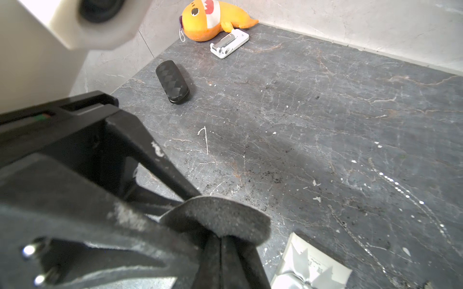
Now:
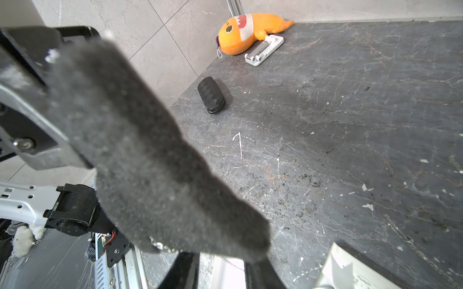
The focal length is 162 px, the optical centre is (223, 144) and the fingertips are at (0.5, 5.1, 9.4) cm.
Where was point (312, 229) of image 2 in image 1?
[274, 221]
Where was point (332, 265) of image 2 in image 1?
[292, 252]
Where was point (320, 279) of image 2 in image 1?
[282, 265]
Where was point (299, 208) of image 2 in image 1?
[263, 203]
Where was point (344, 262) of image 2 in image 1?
[301, 248]
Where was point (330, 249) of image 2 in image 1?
[290, 238]
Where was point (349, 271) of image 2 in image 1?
[305, 255]
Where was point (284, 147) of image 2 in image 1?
[249, 145]
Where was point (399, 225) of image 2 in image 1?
[337, 213]
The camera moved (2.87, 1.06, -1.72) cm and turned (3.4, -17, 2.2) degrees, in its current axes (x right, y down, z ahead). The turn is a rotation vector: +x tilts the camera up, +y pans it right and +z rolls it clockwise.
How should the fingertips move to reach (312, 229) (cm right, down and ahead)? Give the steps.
Same point in image 1: (274, 221)
Lens distortion: small
Corrected for the turn = (274, 221) rotated by (-3.4, 17, -2.2) degrees = (341, 244)
Shift in x = 341 − 312 = 29 px
Pixels from centre = 341 − 223 = 118 px
Depth = (focal length × move right − pixels from centre × move ahead) ÷ shift = (162 × 2.87 − 118 × (-1.72)) ÷ 29 = (464.94 − (-202.96)) ÷ 29 = 667.9 ÷ 29 = 23.0 cm
Right of the camera ≈ 12.8 cm
Down from the camera ≈ 11.2 cm
From the fingertips = (right, down, depth) − fingertips = (12.8, 11.2, 23.0) − (0.5, 5.1, 9.4) = (12.3, 6.1, 13.6) cm
Is that point where the fingertips would close? no
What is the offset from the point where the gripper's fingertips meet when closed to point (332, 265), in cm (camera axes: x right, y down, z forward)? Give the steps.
Same point in image 1: (292, 252)
Lens distortion: small
Corrected for the turn = (292, 252) rotated by (-3.4, 17, -2.2) degrees = (371, 288)
Shift in x = 371 − 332 = 39 px
Pixels from centre = 371 − 223 = 148 px
Depth = (focal length × move right − pixels from centre × move ahead) ÷ shift = (162 × 2.87 − 148 × (-1.72)) ÷ 39 = (464.94 − (-254.56)) ÷ 39 = 719.5 ÷ 39 = 18.4 cm
Right of the camera ≈ 12.4 cm
Down from the camera ≈ 12.8 cm
From the fingertips = (right, down, depth) − fingertips = (12.4, 12.8, 18.4) − (0.5, 5.1, 9.4) = (11.9, 7.7, 9.0) cm
Is that point where the fingertips would close? no
